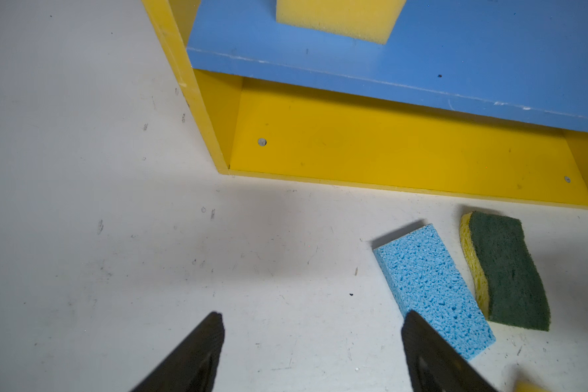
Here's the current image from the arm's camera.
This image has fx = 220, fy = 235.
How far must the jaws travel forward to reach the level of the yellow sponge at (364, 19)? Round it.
About 10 centimetres
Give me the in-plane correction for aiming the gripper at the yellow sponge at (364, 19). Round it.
Right: 3 centimetres, then up: 11 centimetres
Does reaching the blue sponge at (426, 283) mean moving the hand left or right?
Right
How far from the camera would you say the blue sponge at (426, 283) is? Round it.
About 23 centimetres
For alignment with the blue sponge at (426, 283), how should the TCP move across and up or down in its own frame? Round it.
Right: 12 centimetres, then down: 9 centimetres
